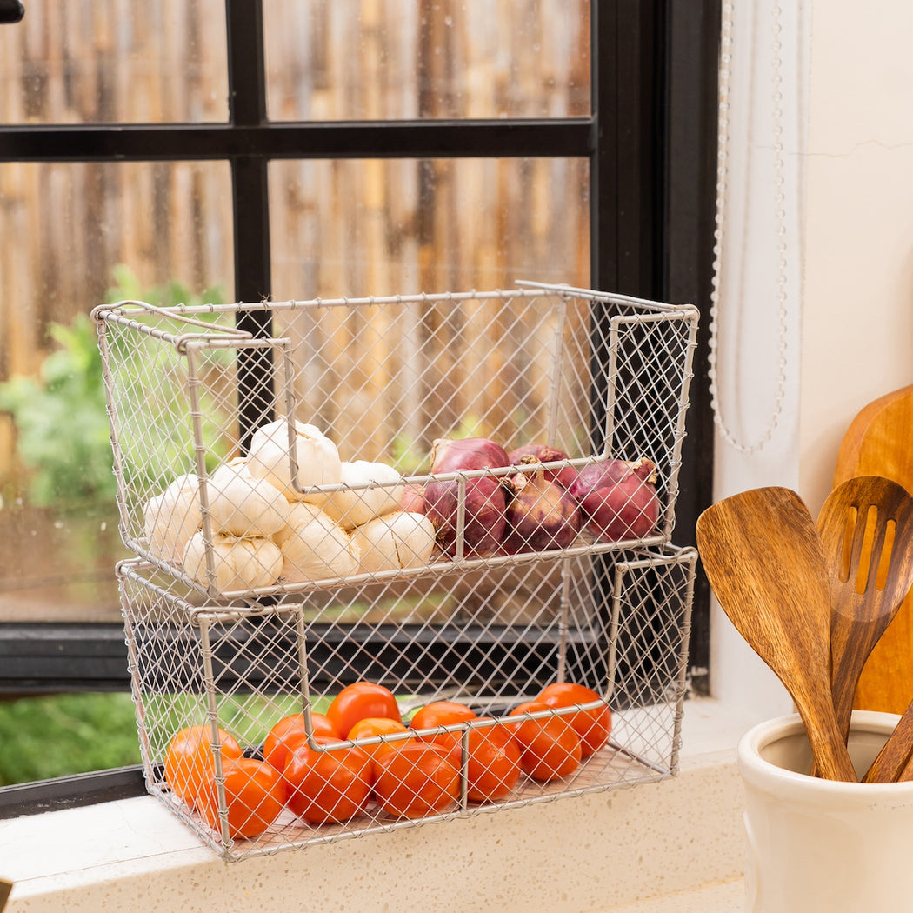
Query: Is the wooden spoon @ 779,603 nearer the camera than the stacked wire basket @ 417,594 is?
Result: Yes.
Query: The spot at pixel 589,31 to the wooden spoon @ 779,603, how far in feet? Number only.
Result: 1.6
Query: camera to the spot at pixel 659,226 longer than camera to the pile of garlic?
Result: Yes.
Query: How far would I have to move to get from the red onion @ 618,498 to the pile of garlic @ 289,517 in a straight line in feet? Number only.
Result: 0.7
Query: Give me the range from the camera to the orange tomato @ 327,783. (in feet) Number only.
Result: 3.5
